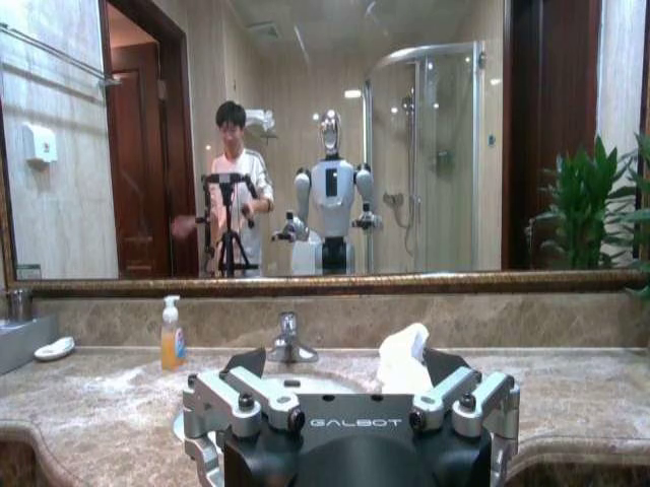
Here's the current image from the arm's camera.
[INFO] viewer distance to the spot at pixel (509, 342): 0.91 metres
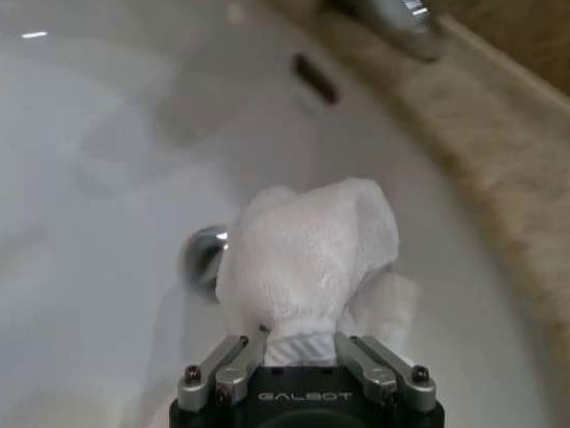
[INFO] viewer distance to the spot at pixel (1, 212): 0.24 metres
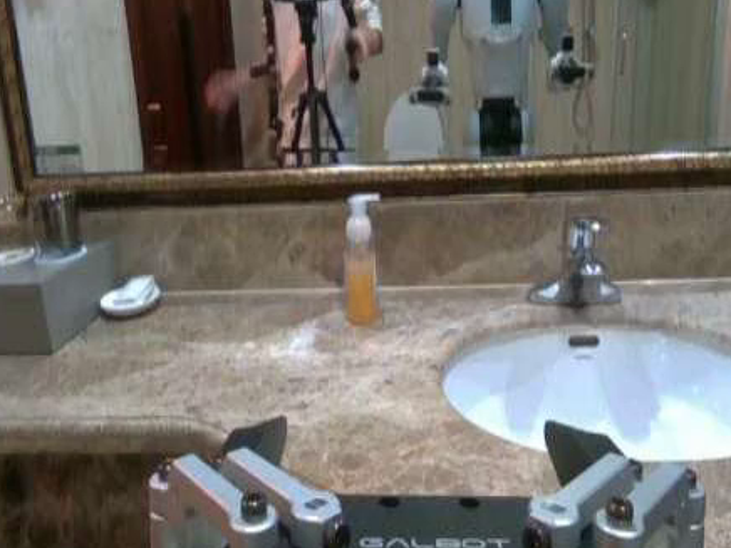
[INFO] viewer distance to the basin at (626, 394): 0.68 metres
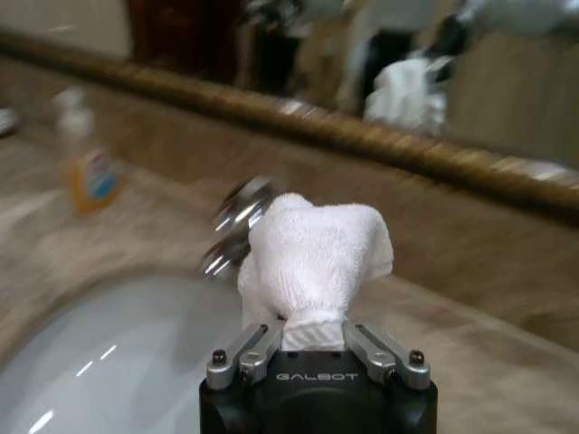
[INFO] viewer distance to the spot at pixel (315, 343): 0.15 metres
